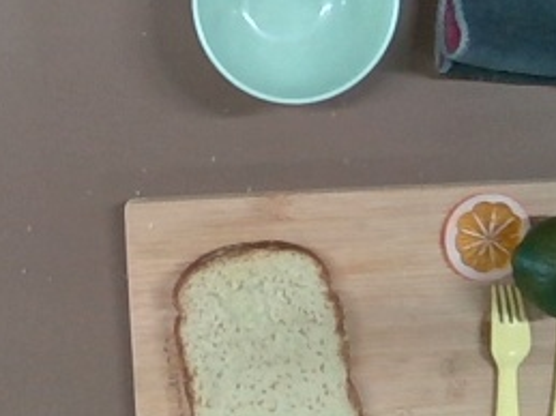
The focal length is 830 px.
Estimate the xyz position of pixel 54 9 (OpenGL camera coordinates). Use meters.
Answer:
(-0.143, 0.127, -0.512)

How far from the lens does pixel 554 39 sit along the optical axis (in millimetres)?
529

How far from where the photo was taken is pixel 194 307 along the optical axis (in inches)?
21.49

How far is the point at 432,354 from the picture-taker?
1.886 ft

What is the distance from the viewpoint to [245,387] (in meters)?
0.562

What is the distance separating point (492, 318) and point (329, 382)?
4.48 inches

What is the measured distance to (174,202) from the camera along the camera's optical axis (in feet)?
1.751

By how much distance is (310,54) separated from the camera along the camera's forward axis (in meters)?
0.519

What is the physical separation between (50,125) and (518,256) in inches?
12.06

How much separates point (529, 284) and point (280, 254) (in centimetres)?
15.2

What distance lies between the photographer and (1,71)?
51.5 cm

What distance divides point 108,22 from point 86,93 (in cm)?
4.8

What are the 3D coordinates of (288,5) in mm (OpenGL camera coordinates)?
(6, 127, -518)

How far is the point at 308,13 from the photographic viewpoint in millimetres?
520

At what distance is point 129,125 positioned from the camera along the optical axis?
533 mm

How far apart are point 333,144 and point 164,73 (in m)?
0.120

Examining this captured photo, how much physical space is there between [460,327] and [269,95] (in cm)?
20.6

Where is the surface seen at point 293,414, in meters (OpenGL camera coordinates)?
(0.008, -0.138, -0.570)
